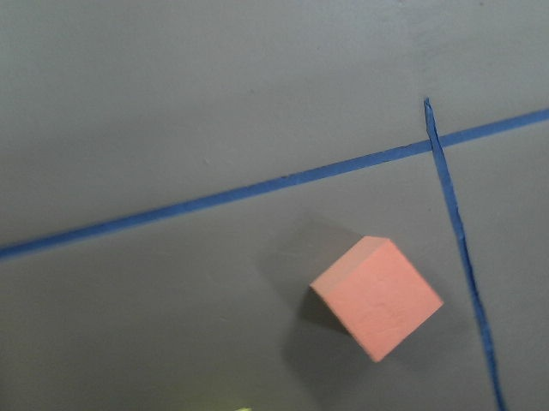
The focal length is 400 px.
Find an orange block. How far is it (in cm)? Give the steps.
Position in the image: (376, 293)
Endpoints: (343, 255), (410, 333)
Size in the image = sqrt((410 - 343)**2 + (333 - 255)**2) = 103 px
True size ~ 7.6 cm
Depth = focal length * true size / size in the image = 400 * 7.6 / 103 = 29.5 cm
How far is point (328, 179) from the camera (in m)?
0.34
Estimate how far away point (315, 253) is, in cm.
33.2
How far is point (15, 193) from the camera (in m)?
0.31
